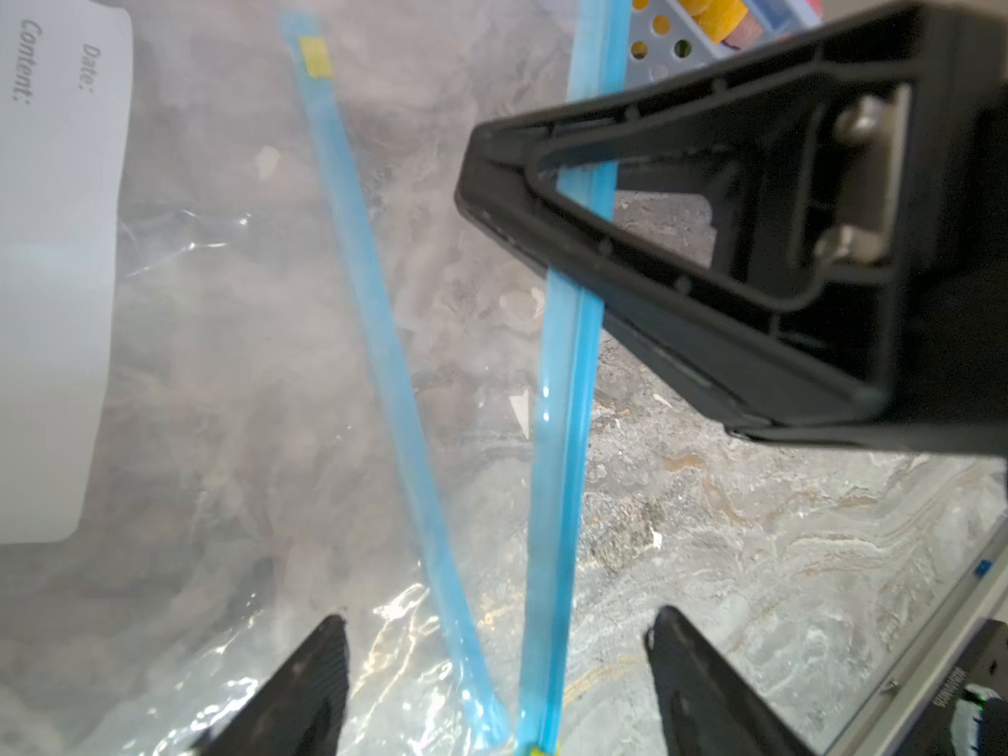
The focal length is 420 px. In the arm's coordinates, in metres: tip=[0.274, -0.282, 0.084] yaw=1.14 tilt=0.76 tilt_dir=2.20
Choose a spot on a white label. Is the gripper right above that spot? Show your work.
White label: at (19, 261)
Going straight down, the gripper lands at: (422, 563)
Offset right in the image ≈ -0.122 m
Offset up in the image ≈ 0.087 m
Image right, in the arm's axes = (cos(yaw), sin(yaw)) = (cos(1.14), sin(1.14)) = (0.418, 0.909)
Image up, in the arm's axes = (-sin(yaw), cos(yaw)) = (-0.909, 0.418)
Move = offset right × image right + offset up × image up = -0.122 × (0.418, 0.909) + 0.087 × (-0.909, 0.418) = (-0.130, -0.075) m
New position = tip + move = (0.274, -0.282) + (-0.130, -0.075) = (0.144, -0.357) m
Distance to move = √((-0.130)² + (-0.075)²) = 0.150 m
Lined up (within 0.02 m)? 0.150 ≥ 0.02, so no
